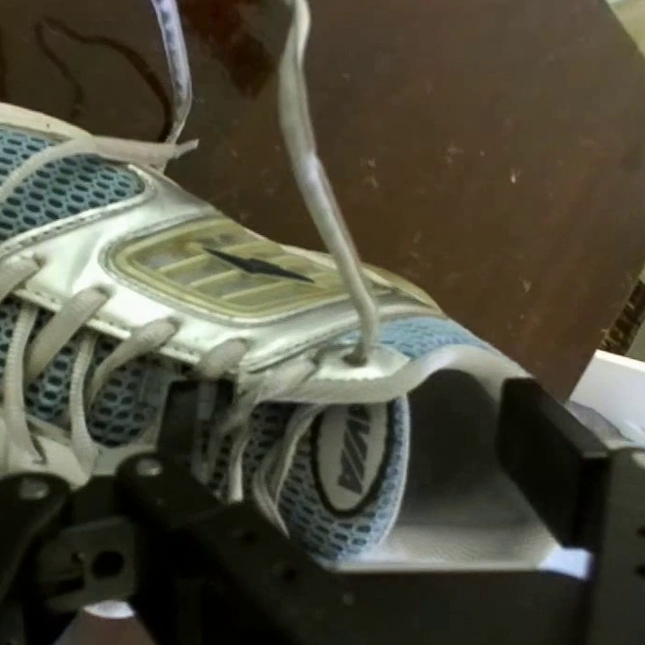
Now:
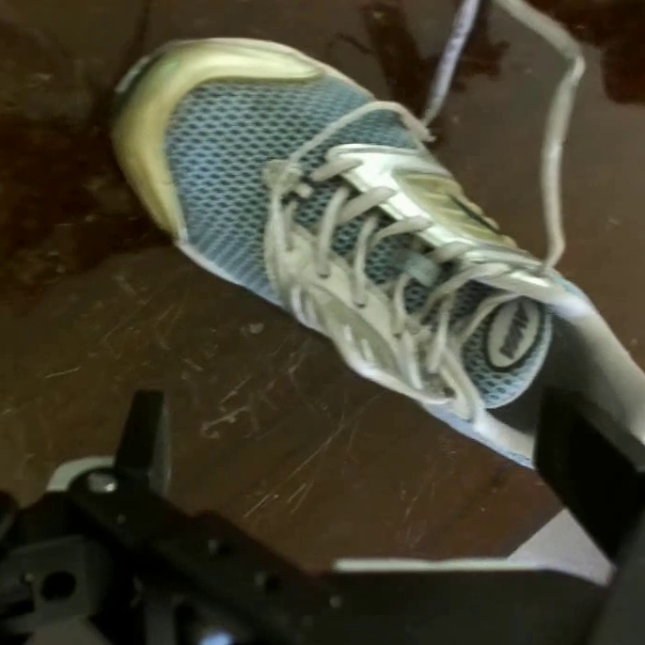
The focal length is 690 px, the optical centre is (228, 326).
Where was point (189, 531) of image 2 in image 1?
on the gripper
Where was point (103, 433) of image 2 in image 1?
out of view
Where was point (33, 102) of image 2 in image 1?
out of view
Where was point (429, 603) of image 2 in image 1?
on the gripper
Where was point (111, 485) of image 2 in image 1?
on the gripper
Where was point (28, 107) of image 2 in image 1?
out of view
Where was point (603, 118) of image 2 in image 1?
[394, 20]
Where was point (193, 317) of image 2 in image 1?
out of view
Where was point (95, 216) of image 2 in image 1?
out of view
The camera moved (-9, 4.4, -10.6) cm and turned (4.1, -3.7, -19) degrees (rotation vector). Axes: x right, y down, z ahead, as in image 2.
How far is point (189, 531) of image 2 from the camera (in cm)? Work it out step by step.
In image 1: it moves with the camera, so can't triangulate
Depth ≈ 9.4 cm
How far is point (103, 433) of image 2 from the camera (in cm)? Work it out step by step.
In image 1: out of view, so can't triangulate
Depth ≈ 34.5 cm
